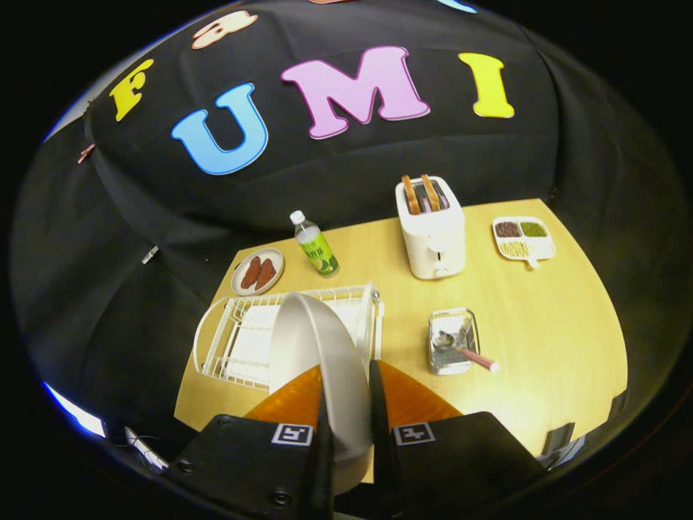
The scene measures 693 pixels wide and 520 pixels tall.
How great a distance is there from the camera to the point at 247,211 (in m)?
0.802

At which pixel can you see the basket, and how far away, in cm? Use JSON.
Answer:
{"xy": [452, 341], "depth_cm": 34.4}

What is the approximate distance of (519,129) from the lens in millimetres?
477

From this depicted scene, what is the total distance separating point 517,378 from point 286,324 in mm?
374

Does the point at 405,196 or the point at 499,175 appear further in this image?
the point at 499,175

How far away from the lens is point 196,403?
1.385ft

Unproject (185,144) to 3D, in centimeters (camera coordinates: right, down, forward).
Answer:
(-55.5, -45.8, 57.0)

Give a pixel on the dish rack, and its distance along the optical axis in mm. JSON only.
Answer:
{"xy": [234, 339], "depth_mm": 544}

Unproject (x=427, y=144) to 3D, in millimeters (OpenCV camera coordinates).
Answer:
(231, -391, 583)

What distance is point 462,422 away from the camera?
60mm

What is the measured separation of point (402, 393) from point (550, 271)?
0.507 m

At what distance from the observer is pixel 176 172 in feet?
2.134

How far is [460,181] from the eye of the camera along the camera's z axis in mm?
664

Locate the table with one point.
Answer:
(559, 339)

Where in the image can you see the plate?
(322, 361)

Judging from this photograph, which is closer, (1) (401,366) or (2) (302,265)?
(1) (401,366)

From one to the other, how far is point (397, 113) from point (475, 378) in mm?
724

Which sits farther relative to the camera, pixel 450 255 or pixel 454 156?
pixel 454 156

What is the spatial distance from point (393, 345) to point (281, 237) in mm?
657

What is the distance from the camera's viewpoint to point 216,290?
1.042 metres

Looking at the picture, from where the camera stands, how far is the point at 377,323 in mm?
444
